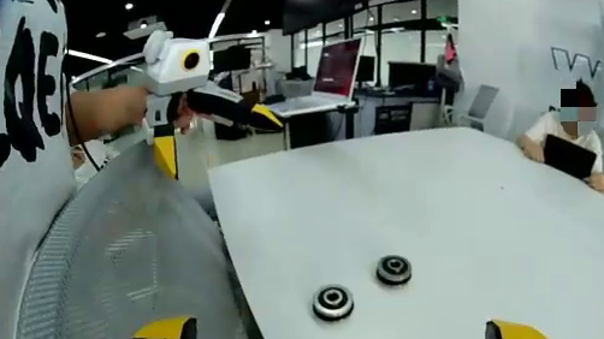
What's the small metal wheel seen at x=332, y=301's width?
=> ~4.1 centimetres
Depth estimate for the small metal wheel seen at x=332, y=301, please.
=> ~24.6 centimetres
